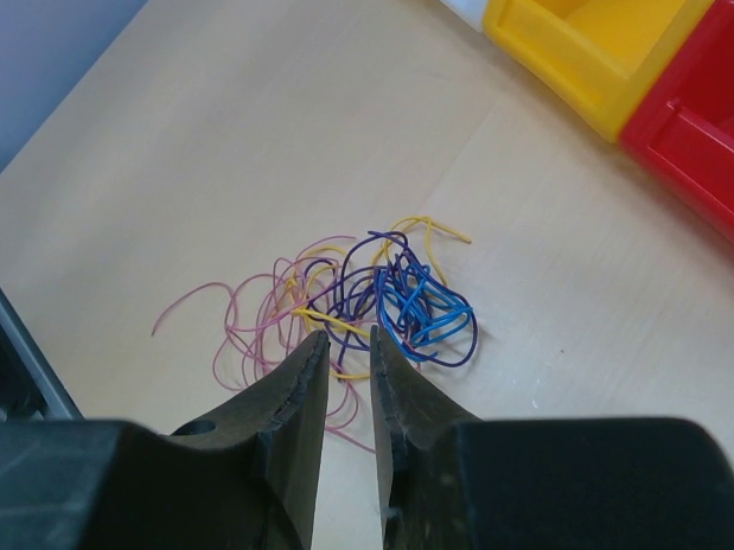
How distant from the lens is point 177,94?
0.455m

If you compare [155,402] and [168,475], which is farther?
[155,402]

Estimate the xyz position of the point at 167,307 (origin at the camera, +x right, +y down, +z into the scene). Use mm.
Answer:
(-144, 24, 337)

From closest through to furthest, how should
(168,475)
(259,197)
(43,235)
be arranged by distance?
(168,475), (259,197), (43,235)

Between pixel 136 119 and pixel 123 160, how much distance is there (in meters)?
0.052

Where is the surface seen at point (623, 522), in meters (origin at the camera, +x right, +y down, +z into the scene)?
(0.017, 0.016, 0.030)

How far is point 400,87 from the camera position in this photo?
0.338 meters

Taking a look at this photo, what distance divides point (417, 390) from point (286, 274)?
223 millimetres

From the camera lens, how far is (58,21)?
56.2cm

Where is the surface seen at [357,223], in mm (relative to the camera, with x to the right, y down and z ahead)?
(-6, -33, 300)

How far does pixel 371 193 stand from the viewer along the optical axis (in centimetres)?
30.7

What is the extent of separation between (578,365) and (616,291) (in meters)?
0.041

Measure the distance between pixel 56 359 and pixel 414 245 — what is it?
29.6cm

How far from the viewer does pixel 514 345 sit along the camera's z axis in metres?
0.231

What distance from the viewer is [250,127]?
1.267 ft

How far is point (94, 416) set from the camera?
0.322m

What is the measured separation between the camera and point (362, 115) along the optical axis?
34.1cm

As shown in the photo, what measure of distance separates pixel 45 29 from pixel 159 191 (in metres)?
0.342

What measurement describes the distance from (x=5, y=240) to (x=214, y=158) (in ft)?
0.864

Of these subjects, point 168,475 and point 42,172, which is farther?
point 42,172

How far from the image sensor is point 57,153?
1.651 ft

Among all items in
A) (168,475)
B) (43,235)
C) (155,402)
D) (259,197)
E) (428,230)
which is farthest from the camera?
(43,235)

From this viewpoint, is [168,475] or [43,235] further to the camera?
[43,235]
